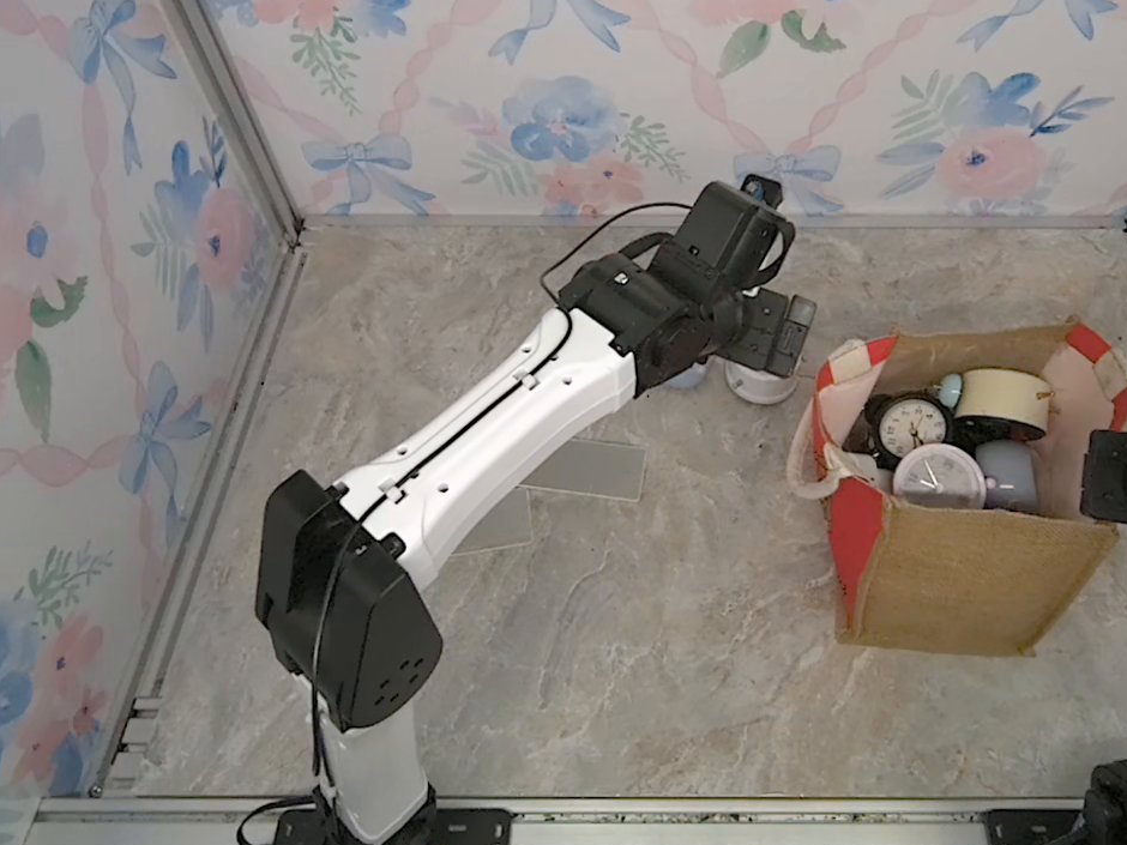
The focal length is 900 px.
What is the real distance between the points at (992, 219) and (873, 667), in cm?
68.4
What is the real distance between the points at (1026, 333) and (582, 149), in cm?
61.3
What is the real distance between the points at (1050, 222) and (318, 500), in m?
1.099
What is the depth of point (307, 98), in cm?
111.6
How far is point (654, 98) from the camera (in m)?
1.123
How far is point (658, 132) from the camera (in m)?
1.164
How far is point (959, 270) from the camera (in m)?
1.185
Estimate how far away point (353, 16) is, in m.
1.031
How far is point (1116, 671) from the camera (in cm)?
86.2
